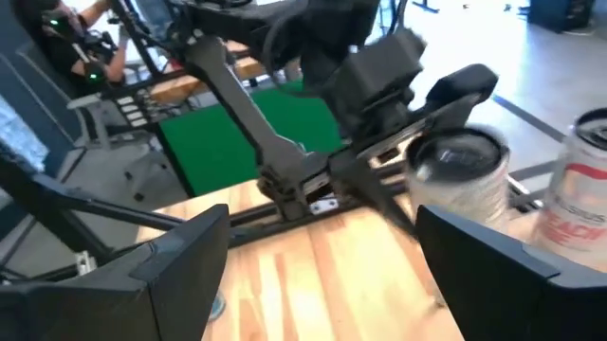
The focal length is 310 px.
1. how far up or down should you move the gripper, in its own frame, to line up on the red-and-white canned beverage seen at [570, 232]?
7.6 cm down
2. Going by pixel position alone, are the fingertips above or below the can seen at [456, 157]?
below
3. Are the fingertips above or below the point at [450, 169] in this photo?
below
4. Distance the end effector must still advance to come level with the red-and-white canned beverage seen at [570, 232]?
roughly 11.3 cm
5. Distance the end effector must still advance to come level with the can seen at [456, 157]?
roughly 8.3 cm
